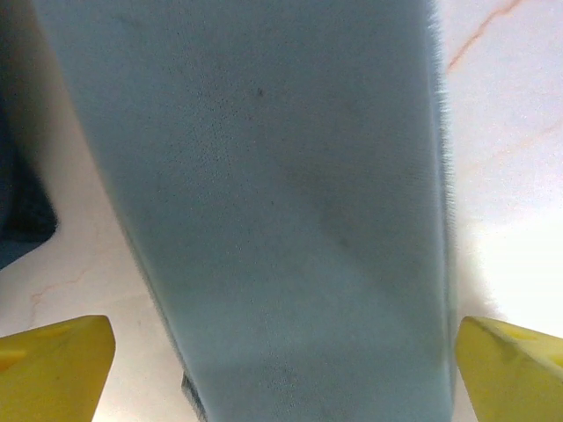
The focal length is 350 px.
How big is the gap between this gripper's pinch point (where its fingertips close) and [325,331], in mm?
17

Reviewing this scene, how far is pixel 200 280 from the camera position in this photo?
97 millimetres

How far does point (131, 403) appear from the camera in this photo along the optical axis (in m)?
0.155

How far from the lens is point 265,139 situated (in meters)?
0.086

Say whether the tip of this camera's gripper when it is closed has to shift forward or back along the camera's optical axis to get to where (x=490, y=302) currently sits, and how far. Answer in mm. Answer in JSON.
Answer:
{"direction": "forward", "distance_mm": 31}

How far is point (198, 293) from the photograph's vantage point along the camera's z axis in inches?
3.88

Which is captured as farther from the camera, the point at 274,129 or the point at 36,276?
the point at 36,276

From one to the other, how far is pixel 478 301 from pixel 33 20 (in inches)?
6.67

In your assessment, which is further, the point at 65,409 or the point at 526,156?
the point at 526,156

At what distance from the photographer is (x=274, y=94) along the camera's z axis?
83 mm

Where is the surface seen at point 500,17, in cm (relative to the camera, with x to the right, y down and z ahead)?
(5.9, -5.2, 9.1)

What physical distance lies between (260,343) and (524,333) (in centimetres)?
6.9

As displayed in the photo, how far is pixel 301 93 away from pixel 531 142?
0.074 meters

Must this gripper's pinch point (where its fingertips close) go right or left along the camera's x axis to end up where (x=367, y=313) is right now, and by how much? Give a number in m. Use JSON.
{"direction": "right", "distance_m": 0.025}

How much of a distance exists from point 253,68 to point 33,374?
79mm

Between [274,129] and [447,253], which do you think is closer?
[274,129]

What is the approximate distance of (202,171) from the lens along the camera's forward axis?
87 millimetres

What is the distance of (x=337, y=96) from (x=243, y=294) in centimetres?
5.9

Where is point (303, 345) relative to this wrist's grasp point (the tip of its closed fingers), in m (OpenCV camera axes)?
(0.006, 0.008, 0.012)

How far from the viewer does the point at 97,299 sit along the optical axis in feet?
0.439

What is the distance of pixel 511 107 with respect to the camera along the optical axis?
0.326ft

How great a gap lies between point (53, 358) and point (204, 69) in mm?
71

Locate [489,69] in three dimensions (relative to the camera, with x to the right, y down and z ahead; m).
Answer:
(0.059, -0.040, 0.096)

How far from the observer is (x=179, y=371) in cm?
14.7

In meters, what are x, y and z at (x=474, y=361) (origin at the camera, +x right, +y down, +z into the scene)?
(0.049, 0.038, 0.086)
